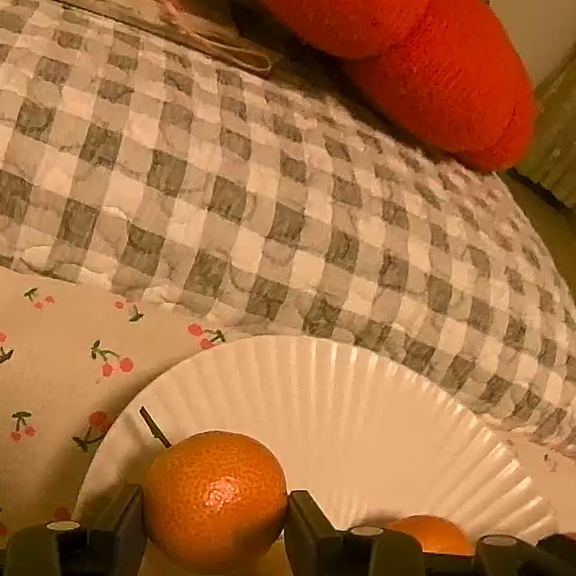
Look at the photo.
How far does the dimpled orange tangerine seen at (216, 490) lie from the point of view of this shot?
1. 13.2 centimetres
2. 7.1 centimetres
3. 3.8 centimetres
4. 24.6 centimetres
1
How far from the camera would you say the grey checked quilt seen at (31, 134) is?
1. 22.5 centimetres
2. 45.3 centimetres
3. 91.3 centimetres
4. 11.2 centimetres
1
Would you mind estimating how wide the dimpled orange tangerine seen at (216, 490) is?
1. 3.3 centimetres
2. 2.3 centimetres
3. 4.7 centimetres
1
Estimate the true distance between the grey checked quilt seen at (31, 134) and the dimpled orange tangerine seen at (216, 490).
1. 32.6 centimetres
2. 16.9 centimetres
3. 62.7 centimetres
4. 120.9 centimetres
2
